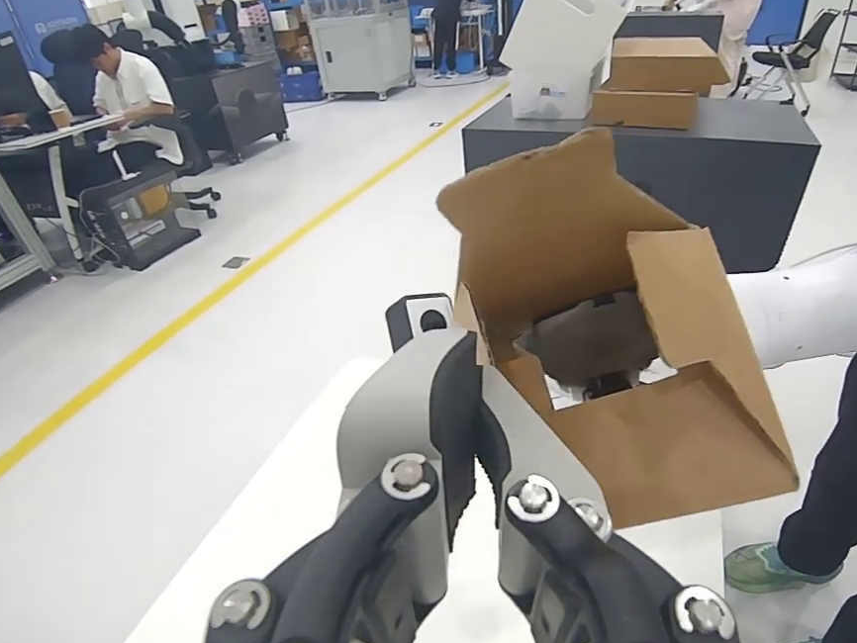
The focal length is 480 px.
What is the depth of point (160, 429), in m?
1.661
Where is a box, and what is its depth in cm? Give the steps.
Pixel: (646, 109)
Edge pixels: (592, 105), (695, 112)
Apparent span = √((695 - 592)² + (112 - 105)²) = 103 px
Physical span ≈ 21.5 cm
Depth = focal length × physical span / apparent span = 480 × 21.5 / 103 = 100.2 cm
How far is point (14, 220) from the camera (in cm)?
235.9
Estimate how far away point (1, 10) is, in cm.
393.2
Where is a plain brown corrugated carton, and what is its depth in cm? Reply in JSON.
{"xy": [646, 443], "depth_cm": 13.5}
